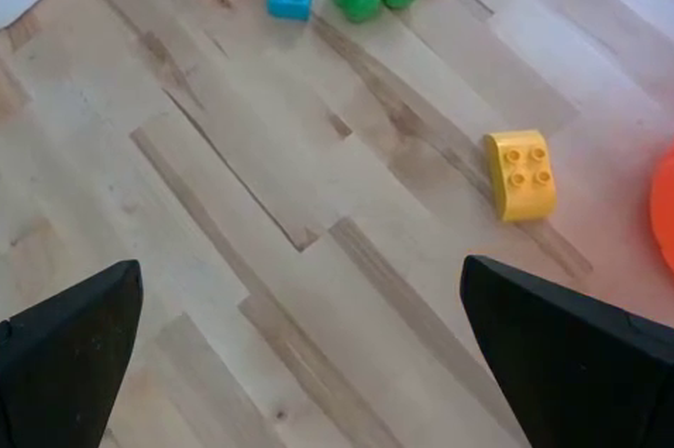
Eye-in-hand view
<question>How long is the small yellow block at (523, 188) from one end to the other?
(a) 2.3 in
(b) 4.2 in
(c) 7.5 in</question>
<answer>(a)</answer>
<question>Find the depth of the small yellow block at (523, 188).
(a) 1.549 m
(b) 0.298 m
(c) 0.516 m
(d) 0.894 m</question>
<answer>(b)</answer>
